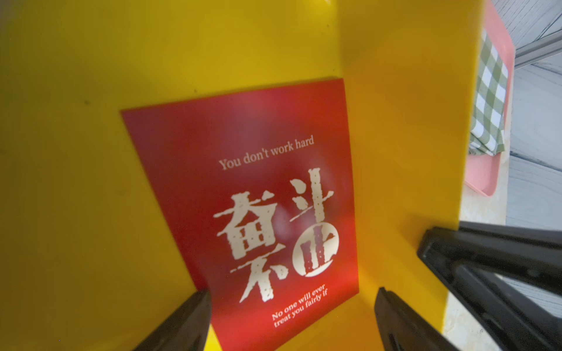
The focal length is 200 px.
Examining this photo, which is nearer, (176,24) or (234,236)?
(176,24)

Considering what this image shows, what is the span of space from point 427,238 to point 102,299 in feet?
0.430

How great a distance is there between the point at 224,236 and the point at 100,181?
0.050 meters

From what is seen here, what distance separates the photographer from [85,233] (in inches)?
2.69

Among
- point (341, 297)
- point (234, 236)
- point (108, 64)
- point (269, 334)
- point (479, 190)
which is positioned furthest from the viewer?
point (479, 190)

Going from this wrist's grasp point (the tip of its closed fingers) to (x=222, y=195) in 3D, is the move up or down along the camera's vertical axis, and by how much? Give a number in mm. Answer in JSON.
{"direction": "up", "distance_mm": 46}

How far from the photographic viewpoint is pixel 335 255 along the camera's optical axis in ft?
0.418

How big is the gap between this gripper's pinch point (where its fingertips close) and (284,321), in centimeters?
3.6

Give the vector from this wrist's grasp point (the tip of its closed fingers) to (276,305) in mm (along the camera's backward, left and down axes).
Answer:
(-19, 6, 15)

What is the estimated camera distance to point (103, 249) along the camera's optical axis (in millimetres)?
71

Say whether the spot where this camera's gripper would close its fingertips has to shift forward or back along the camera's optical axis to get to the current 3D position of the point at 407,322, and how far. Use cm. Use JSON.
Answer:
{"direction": "back", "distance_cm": 2.5}

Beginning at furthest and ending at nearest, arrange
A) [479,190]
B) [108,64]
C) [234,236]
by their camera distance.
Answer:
[479,190] > [234,236] > [108,64]

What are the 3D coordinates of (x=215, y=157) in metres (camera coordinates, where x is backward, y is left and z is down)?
(-0.085, 0.031, -0.011)

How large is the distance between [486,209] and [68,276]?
543 millimetres

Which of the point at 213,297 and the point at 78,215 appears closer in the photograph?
the point at 78,215

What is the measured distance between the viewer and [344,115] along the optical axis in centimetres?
11.0

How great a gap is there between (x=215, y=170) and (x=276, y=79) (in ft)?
0.156

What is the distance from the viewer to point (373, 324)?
0.127m

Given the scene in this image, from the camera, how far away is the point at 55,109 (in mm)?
62

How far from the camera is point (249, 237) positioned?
0.099 m

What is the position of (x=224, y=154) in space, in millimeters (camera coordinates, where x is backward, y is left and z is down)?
(-86, 28, -13)

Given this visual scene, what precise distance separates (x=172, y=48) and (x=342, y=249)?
0.130 m

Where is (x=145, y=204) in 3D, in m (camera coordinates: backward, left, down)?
(-0.075, 0.054, 0.007)

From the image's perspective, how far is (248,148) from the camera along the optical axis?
91mm

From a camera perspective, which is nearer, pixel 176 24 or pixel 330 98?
pixel 176 24

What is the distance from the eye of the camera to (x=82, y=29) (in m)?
0.062

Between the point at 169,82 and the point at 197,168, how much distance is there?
3.1 centimetres
